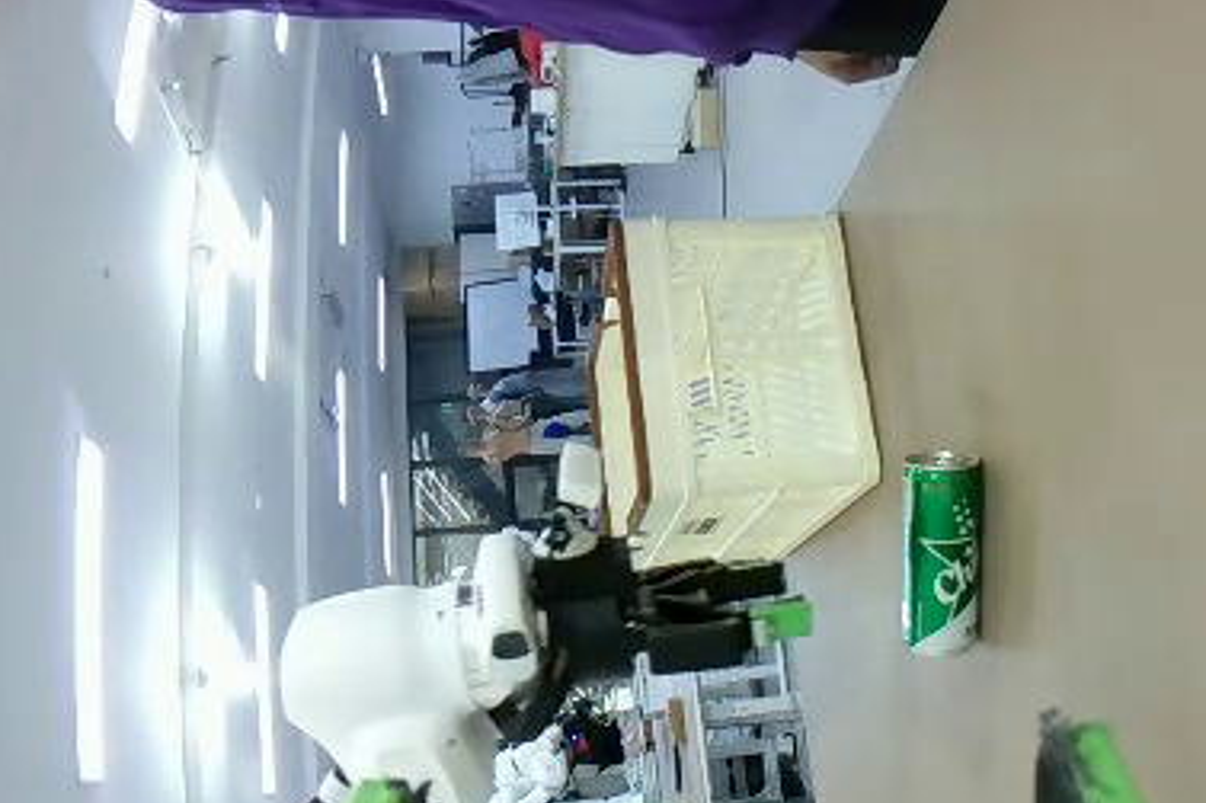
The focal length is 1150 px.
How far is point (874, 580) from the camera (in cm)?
101.2
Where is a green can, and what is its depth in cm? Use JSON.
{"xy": [945, 481], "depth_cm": 76.3}
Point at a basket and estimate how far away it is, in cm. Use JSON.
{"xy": [730, 391], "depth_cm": 95.5}
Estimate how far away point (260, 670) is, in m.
4.801
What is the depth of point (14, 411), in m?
2.751
